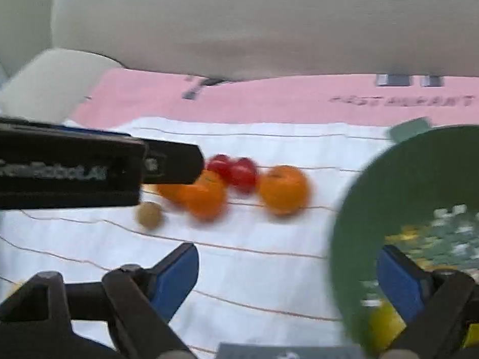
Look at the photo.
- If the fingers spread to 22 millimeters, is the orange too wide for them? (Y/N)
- Y
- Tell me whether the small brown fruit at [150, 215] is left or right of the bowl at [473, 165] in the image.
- left
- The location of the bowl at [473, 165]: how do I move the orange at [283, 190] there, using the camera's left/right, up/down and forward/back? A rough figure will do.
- right 144 millimeters, then up 21 millimeters, then back 52 millimeters
